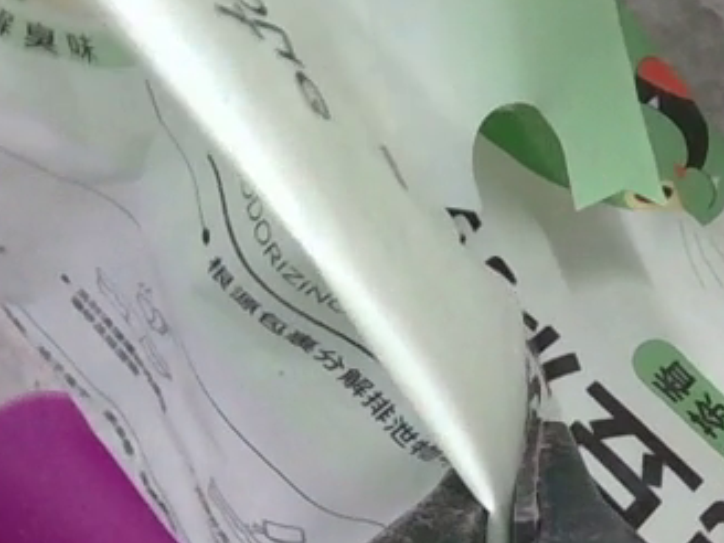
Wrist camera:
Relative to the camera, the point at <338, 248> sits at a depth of 11.8 cm.
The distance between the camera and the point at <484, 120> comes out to 17.4 cm.
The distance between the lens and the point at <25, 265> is 19.7 cm.
